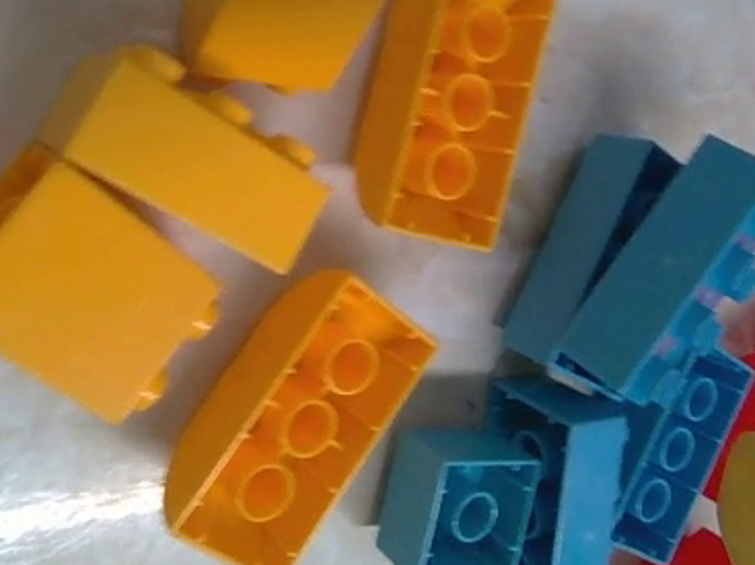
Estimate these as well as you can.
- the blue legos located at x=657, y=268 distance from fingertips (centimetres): 12.6
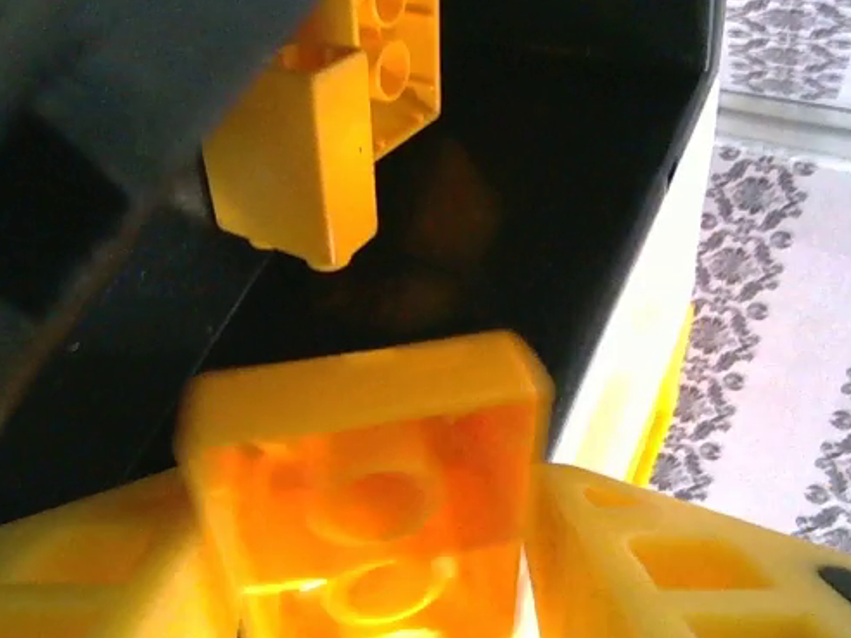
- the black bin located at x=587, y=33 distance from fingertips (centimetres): 11.4
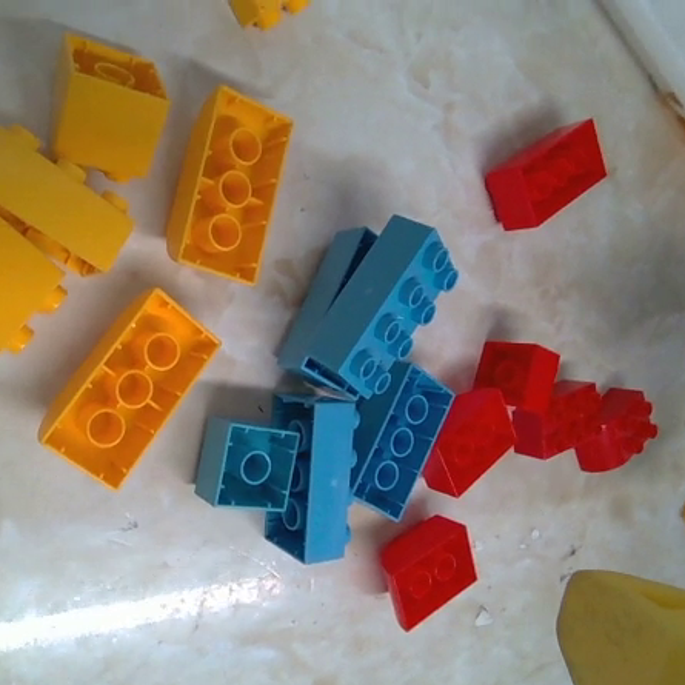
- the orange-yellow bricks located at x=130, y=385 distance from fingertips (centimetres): 12.8
